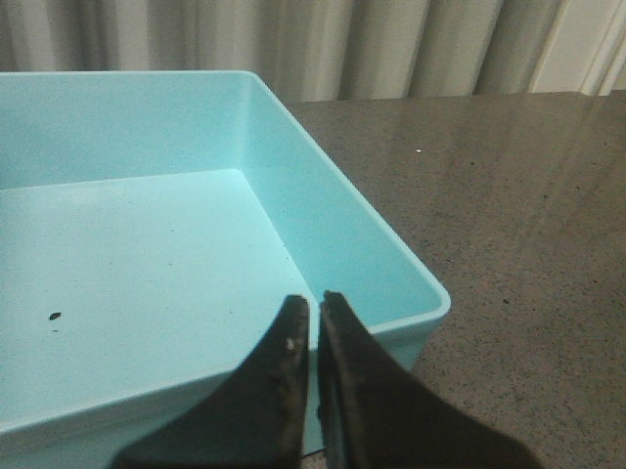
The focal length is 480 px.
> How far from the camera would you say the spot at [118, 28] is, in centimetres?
Roughly 55.6 cm
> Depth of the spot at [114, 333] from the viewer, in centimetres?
Roughly 29.6 cm
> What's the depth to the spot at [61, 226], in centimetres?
Roughly 37.1 cm
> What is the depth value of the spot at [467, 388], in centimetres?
Roughly 31.3 cm
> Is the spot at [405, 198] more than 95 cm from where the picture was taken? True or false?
False
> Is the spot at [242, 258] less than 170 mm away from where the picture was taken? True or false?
False
